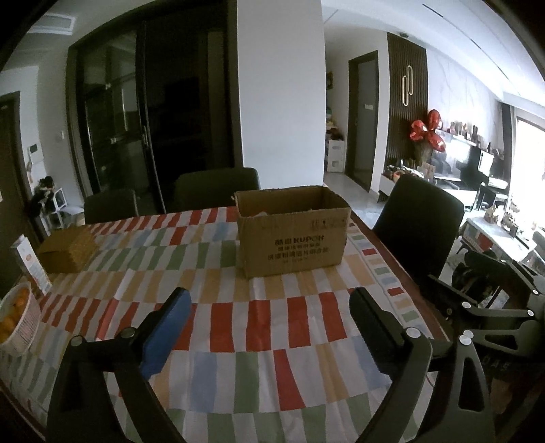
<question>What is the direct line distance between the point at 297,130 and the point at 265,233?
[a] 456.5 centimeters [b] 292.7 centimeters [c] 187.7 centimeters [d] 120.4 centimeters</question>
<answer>d</answer>
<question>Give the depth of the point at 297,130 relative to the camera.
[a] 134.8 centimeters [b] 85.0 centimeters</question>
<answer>a</answer>
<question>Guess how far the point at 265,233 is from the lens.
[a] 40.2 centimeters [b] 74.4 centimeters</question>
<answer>a</answer>
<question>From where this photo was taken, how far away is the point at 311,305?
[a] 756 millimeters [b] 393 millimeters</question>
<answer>b</answer>
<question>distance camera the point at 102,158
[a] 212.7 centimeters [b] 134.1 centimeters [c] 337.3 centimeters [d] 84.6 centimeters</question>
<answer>b</answer>
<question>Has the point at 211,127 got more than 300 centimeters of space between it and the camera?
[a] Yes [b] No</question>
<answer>b</answer>
